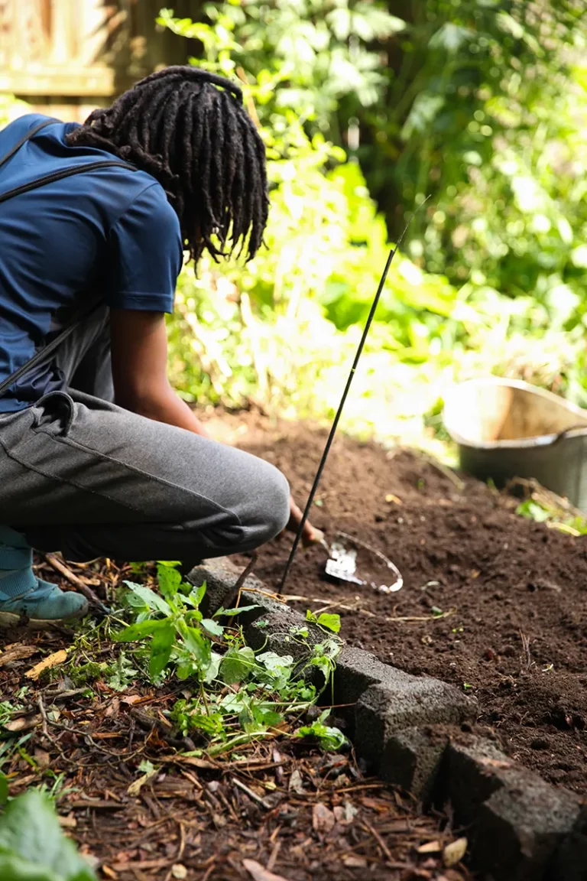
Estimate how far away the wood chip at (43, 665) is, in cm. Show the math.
Endpoints: (26, 677), (67, 651)
True span ≈ 11.2 cm
Span in pixels = √((67 - 26)² + (677 - 651)²) = 49 px
Focal length ≈ 850 px
Depth = focal length × true span / span in pixels = 850 × 11.2 / 49 = 194.3 cm
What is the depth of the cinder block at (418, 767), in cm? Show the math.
Endpoints: (443, 725), (418, 800)
True span ≈ 14.2 cm
Span in pixels = √((443 - 418)² + (800 - 725)²) = 79 px
Depth = focal length × true span / span in pixels = 850 × 14.2 / 79 = 152.8 cm
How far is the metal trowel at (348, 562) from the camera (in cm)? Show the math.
Endpoints: (327, 552), (402, 577)
True span ≈ 25.6 cm
Span in pixels = √((402 - 327)² + (577 - 552)²) = 79 px
Depth = focal length × true span / span in pixels = 850 × 25.6 / 79 = 275.4 cm
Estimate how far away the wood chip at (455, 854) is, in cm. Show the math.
Endpoints: (466, 838), (445, 867)
True span ≈ 5.7 cm
Span in pixels = √((466 - 445)² + (867 - 838)²) = 36 px
Depth = focal length × true span / span in pixels = 850 × 5.7 / 36 = 134.6 cm
